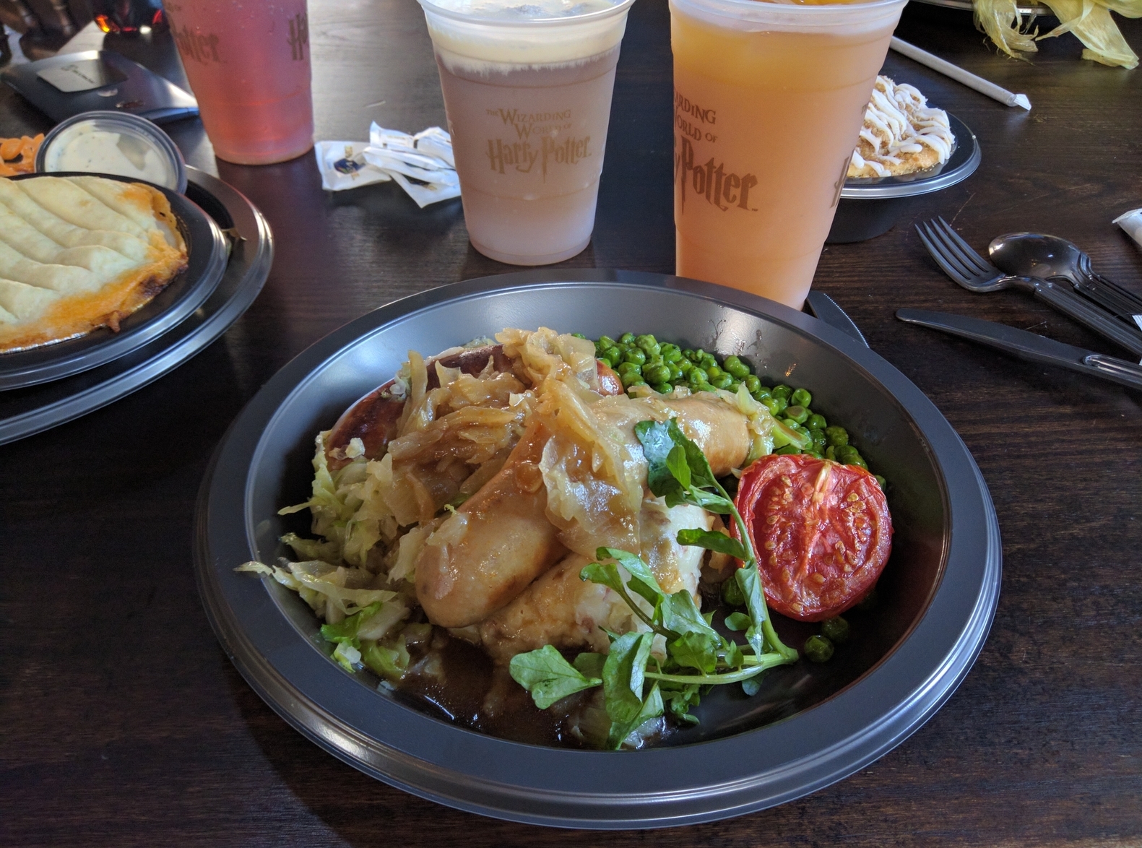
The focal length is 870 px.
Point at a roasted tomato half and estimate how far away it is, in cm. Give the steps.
Location: (815, 532)
Opposite edges: (784, 456), (845, 608)
Apparent span = sqrt((845 - 784)^2 + (608 - 456)^2) = 164 px
Physical span ≈ 5.2 cm
Depth = focal length * physical span / apparent span = 870 * 5.2 / 164 = 27.6 cm
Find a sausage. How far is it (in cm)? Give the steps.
Location: (491, 542)
Opposite edges: (438, 625), (548, 435)
Apparent span = sqrt((548 - 438)^2 + (625 - 435)^2) = 220 px
Physical span ≈ 6.1 cm
Depth = focal length * physical span / apparent span = 870 * 6.1 / 220 = 24.1 cm
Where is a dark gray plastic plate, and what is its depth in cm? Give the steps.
Location: (731, 727)
Opposite edges: (194, 544), (994, 596)
Apparent span = sqrt((994 - 194)^2 + (596 - 544)^2) = 802 px
Physical span ≈ 22.4 cm
Depth = focal length * physical span / apparent span = 870 * 22.4 / 802 = 24.3 cm
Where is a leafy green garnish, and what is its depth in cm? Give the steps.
Location: (664, 613)
Opposite edges: (617, 747), (708, 462)
Apparent span = sqrt((708 - 617)^2 + (747 - 462)^2) = 299 px
Physical span ≈ 7.8 cm
Depth = focal length * physical span / apparent span = 870 * 7.8 / 299 = 22.7 cm
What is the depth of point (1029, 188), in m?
0.498
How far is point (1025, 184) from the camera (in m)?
0.503
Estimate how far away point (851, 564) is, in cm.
26.7
